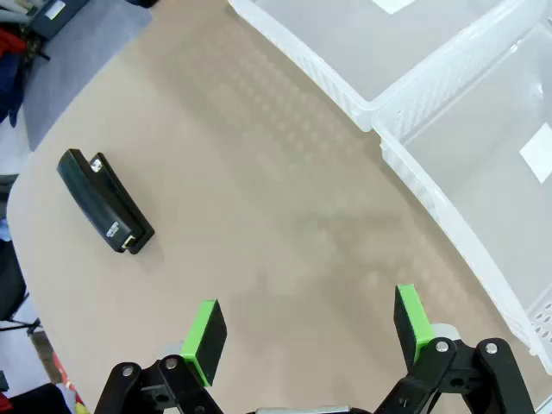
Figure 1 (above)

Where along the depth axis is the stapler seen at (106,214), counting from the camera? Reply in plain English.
Roughly 24.7 centimetres.
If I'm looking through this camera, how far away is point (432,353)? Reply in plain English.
8.4 centimetres or so.
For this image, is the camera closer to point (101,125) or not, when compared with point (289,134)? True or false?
False.
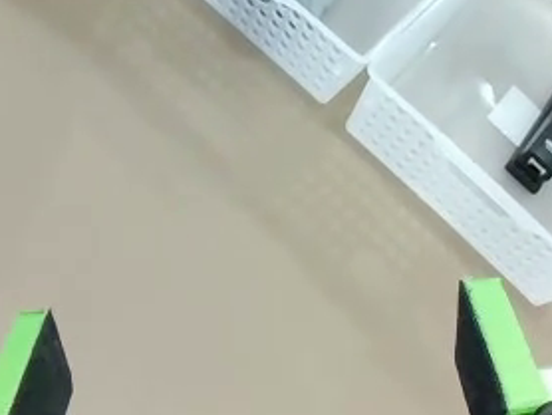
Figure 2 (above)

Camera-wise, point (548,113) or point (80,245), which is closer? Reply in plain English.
Point (80,245) is closer.
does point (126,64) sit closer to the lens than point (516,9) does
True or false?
True.
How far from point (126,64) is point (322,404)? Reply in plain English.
26.2 centimetres
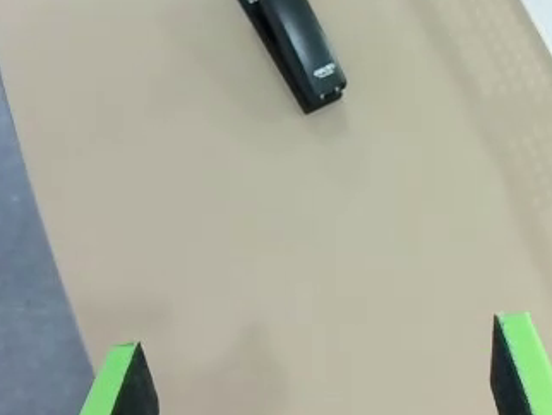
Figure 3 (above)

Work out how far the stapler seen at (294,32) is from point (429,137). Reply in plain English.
Around 13.6 centimetres, point to point.
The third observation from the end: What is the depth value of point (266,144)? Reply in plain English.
26.4 centimetres or so.
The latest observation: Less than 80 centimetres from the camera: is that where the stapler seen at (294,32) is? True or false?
True.
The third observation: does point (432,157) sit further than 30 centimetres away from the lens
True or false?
True.
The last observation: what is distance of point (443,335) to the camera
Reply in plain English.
44.2 centimetres or so.
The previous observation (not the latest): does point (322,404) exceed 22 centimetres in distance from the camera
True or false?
True.
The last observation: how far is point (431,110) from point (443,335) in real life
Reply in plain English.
I get 17.3 centimetres.
